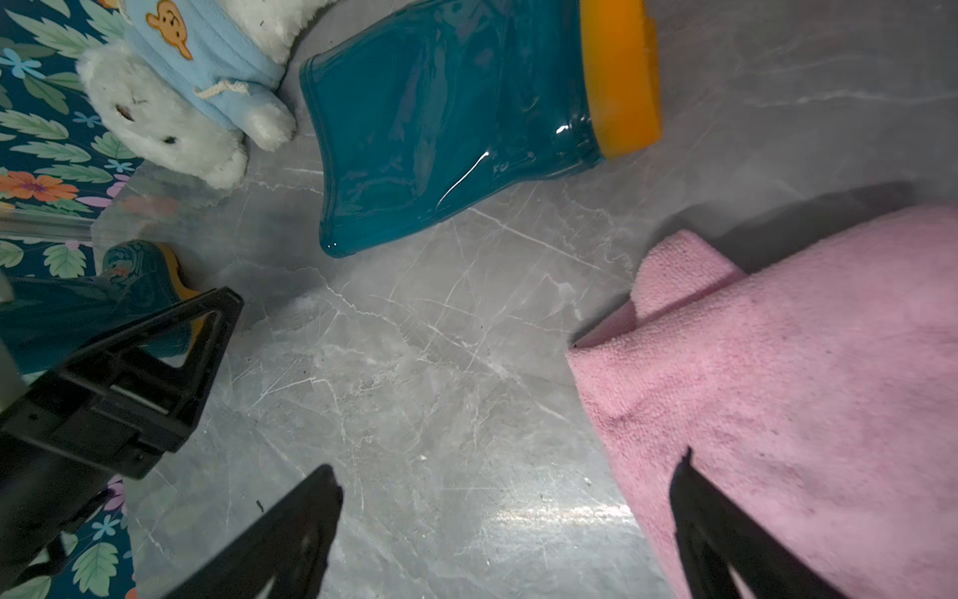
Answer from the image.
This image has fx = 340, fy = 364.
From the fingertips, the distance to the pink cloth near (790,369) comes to 15.1 cm.
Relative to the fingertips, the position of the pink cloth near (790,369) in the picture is higher.
